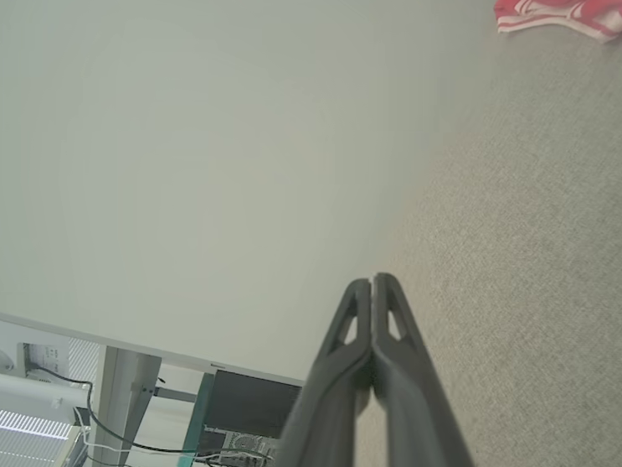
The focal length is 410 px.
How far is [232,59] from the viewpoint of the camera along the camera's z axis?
2.275 feet

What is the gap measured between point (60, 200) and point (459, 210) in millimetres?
759

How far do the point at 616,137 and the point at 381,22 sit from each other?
0.551 meters

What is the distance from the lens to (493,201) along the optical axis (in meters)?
0.262

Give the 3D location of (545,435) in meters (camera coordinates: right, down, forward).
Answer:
(0.104, 0.090, 0.167)

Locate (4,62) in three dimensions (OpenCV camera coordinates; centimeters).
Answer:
(-45.0, -25.2, 67.2)

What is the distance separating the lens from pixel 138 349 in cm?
100.7

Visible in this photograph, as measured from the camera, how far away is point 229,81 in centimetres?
70.9

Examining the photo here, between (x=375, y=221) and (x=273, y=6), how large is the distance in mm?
403

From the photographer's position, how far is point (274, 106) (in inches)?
28.45

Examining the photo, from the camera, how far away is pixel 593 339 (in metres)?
0.156

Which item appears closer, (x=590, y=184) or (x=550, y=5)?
(x=590, y=184)

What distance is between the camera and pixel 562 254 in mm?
186

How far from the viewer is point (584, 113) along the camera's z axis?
201 mm

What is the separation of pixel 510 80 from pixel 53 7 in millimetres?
652

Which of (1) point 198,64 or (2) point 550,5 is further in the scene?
(1) point 198,64

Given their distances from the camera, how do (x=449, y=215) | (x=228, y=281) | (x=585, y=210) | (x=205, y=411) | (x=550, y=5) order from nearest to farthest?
(x=585, y=210) < (x=550, y=5) < (x=449, y=215) < (x=228, y=281) < (x=205, y=411)

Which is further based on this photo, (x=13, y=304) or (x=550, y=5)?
(x=13, y=304)

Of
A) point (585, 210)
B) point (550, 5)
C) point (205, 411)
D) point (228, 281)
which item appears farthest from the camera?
point (205, 411)

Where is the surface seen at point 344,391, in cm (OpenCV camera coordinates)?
(0.6, 2.9, 7.5)

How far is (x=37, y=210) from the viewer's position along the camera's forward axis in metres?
0.822

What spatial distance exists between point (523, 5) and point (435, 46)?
0.389 meters

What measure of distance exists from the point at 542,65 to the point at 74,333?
103.9 cm
